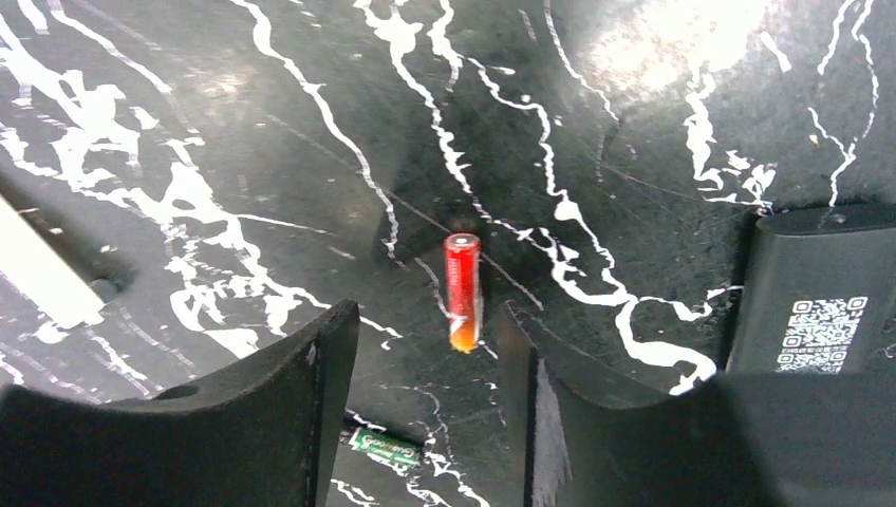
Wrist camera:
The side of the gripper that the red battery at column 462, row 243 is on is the right.
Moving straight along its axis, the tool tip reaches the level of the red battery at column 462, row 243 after 0.013 metres.
